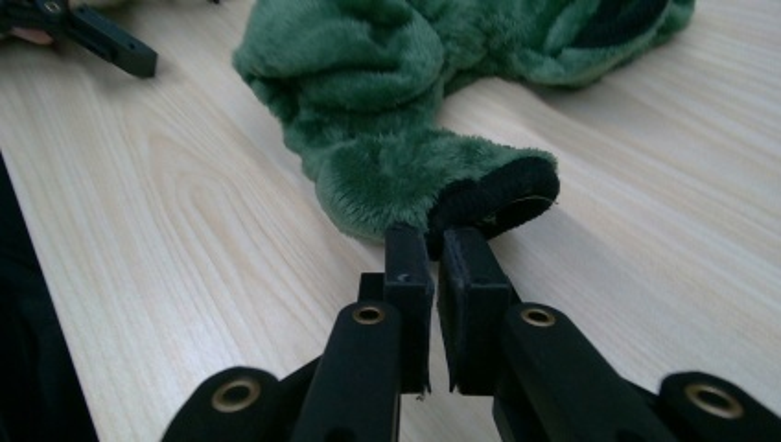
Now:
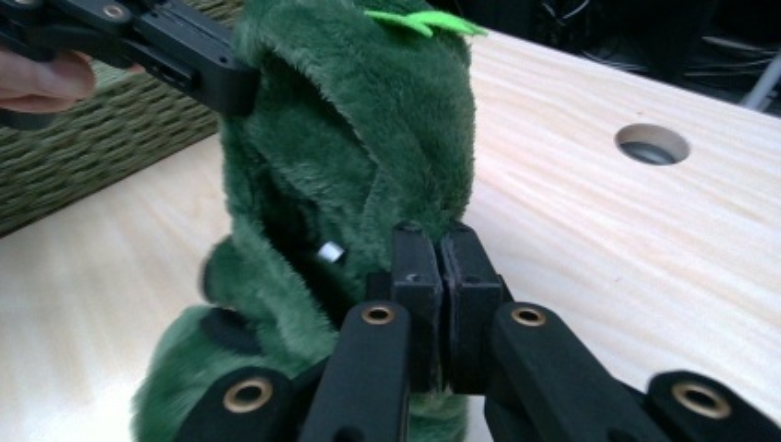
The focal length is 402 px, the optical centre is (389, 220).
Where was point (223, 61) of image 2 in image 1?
moved
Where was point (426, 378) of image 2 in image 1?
on the gripper
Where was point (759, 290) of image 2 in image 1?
out of view
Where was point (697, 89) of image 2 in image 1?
out of view
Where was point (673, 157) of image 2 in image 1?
out of view
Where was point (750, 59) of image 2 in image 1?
out of view
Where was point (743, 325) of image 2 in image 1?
out of view
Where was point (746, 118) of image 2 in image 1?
out of view
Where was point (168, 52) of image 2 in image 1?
moved
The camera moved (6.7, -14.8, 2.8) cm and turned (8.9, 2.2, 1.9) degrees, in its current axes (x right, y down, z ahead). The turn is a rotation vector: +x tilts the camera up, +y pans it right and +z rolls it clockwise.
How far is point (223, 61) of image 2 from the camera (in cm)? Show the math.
Same point in image 1: it moved, so can't triangulate
Depth ≈ 13.8 cm
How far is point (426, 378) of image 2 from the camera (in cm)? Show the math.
Same point in image 1: it moves with the camera, so can't triangulate
Depth ≈ 7.8 cm
